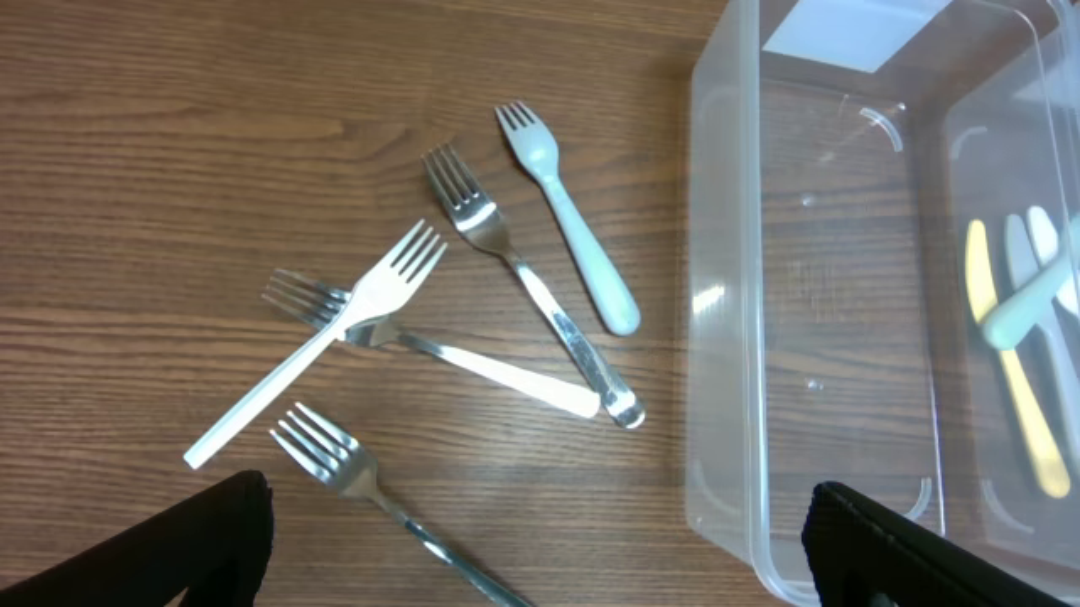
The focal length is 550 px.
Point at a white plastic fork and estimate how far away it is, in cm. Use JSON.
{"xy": [530, 137], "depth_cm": 32.7}
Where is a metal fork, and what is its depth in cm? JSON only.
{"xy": [475, 213], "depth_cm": 31.5}
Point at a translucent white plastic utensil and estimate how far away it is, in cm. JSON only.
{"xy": [1040, 226], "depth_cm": 30.6}
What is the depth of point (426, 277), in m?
0.31
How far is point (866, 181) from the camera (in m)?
0.37
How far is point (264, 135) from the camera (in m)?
0.32
